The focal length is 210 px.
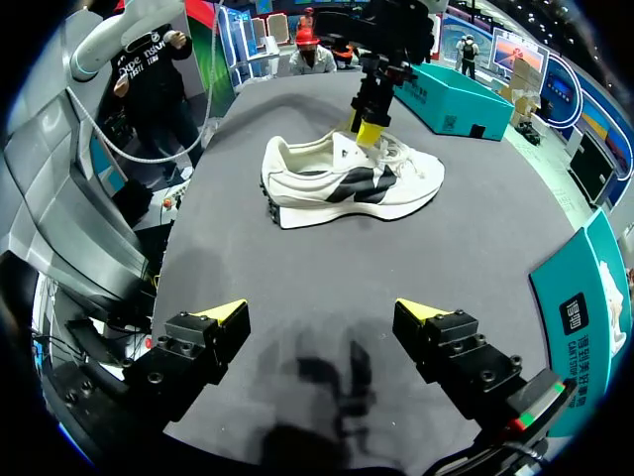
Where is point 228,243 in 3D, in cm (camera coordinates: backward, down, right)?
(-29.4, 2.3, -14.0)

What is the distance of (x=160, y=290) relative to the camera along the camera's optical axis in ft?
0.82

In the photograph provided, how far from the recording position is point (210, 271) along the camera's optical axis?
0.27m

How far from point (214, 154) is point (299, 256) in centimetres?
36.2

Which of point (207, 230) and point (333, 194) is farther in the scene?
point (207, 230)

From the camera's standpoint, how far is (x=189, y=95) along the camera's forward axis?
9.069 feet

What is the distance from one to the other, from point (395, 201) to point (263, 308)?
22.8 cm

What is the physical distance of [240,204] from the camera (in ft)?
1.11

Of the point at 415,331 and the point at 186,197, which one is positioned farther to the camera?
the point at 186,197

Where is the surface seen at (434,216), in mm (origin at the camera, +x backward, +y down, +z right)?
(-301, -19, 180)

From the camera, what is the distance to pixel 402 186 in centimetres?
27.6

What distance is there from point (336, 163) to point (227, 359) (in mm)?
229

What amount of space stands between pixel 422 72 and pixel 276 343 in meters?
0.67

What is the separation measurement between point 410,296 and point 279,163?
226mm

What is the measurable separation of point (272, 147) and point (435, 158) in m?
0.26

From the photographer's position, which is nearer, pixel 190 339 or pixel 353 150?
pixel 190 339

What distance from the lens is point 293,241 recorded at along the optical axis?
291 millimetres

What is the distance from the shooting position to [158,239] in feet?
1.92

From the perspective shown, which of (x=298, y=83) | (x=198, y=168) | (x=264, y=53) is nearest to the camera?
(x=198, y=168)

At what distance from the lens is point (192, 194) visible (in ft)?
1.20

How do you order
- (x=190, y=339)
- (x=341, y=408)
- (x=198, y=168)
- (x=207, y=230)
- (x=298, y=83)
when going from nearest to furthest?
(x=190, y=339) → (x=341, y=408) → (x=207, y=230) → (x=198, y=168) → (x=298, y=83)

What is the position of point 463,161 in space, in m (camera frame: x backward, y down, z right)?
(-0.387, -0.155, 0.326)

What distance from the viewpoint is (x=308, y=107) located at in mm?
557
